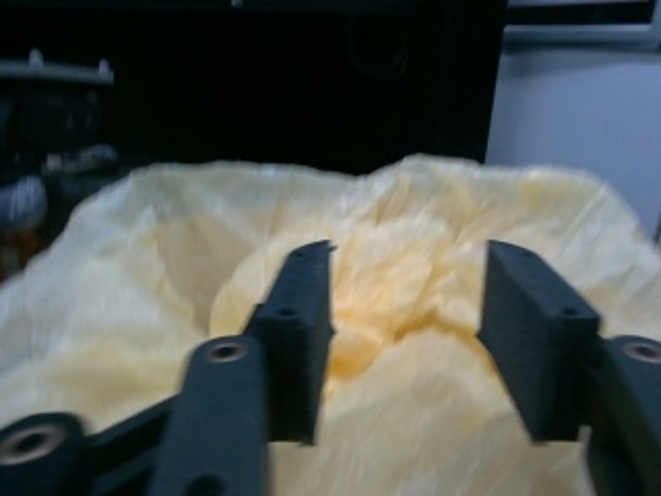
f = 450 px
Q: How much distance lies between the surface at (631,65) and the surface at (569,100), point to point?
A: 21.7 centimetres
Q: From this vantage point, how far off is the surface at (631,65)?
A: 124.7 centimetres
Q: camera to the surface at (655,73) distance pls
A: 119.8 centimetres
Q: What's the distance from my viewpoint to the surface at (13,158)?
A: 24.8 centimetres
